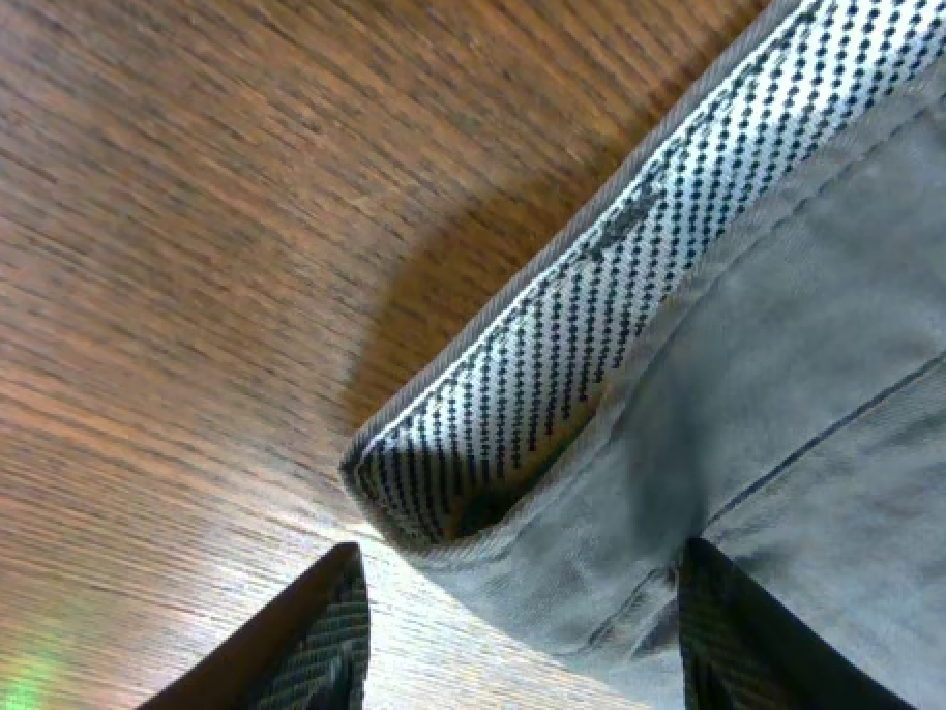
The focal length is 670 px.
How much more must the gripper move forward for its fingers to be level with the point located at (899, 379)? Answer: 1.7 cm
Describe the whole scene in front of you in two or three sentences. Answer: A grey cloth item, stitched along its edges, lies on a brown wood-grain surface and fills much of the right side of the view. Its opening shows a silvery lining covered in small dark dots. Your two black ridged gripper fingers reach in from the bottom, one over the wood and the other by the fabric.
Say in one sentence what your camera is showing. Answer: A grey fabric item with an open edge and a patterned, shiny lining lies on a brown wooden surface, with two dark ridged gripper fingers at the bottom of the view.
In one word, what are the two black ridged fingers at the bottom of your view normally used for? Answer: Gripping
